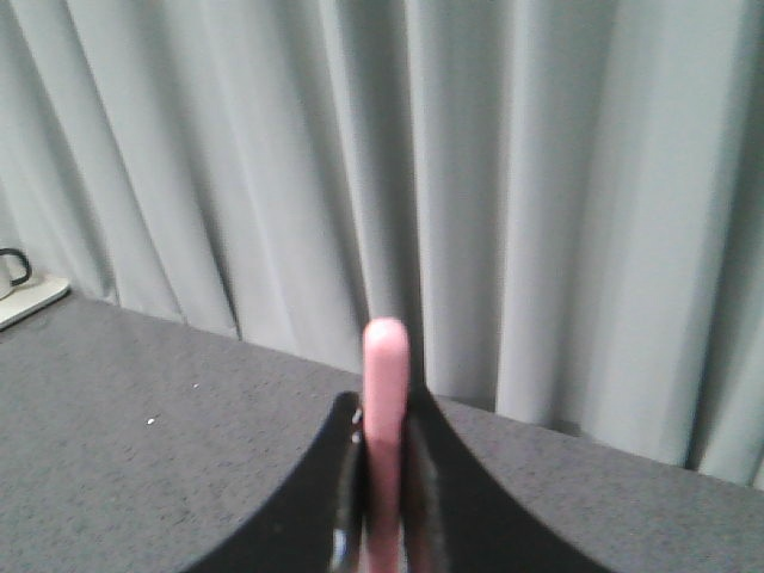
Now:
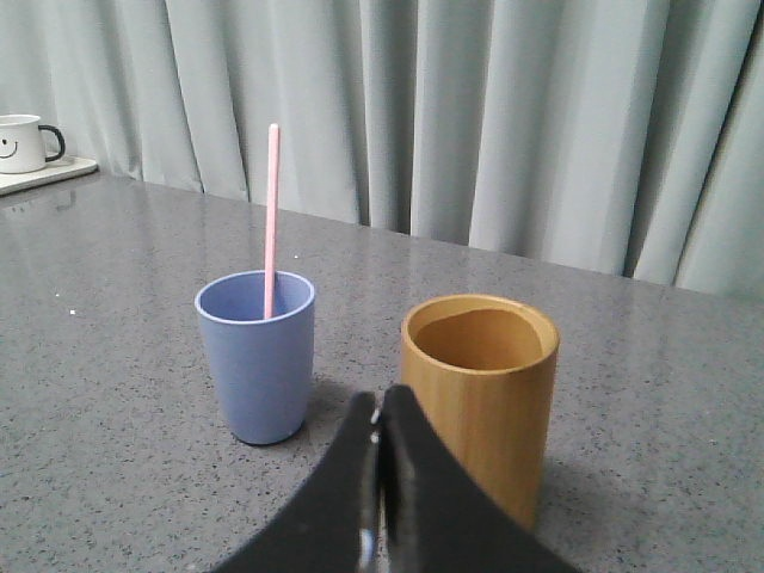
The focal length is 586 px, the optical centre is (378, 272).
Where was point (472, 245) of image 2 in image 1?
[500, 412]
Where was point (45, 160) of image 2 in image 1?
[12, 284]
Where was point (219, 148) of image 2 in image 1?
[199, 285]
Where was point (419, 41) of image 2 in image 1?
[423, 194]
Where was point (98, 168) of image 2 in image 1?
[70, 290]
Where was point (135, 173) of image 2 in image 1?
[111, 298]
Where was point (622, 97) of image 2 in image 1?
[685, 283]
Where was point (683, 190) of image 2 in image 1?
out of view
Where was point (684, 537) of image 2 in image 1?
out of view
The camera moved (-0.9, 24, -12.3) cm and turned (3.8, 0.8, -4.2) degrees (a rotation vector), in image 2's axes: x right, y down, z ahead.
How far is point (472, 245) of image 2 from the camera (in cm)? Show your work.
In image 1: (500, 412)
Lens distortion: small
Without the rotation = (500, 412) rotated by (-3.8, -0.8, 4.2) degrees = (482, 462)
Disparity in y = 462 - 245 = 217 px
Pixels from centre = 462 - 272 = 190 px
Depth = (focal length * move down - pixels from centre * move ahead) / disparity = (586 * 24 - 190 * (-12.3)) / 217 = (14064 - (-2337)) / 217 = 16401 / 217 = 75.6 cm
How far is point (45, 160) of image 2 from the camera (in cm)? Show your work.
In image 1: (12, 284)
Lens distortion: small
Without the rotation = (12, 284) rotated by (-3.8, -0.8, 4.2) degrees = (-2, 296)
Disparity in y = 296 - 160 = 136 px
Pixels from centre = 296 - 272 = 24 px
Depth = (focal length * move down - pixels from centre * move ahead) / disparity = (586 * 24 - 24 * (-12.3)) / 136 = (14064 - (-295.2)) / 136 = 14359.2 / 136 = 105.6 cm
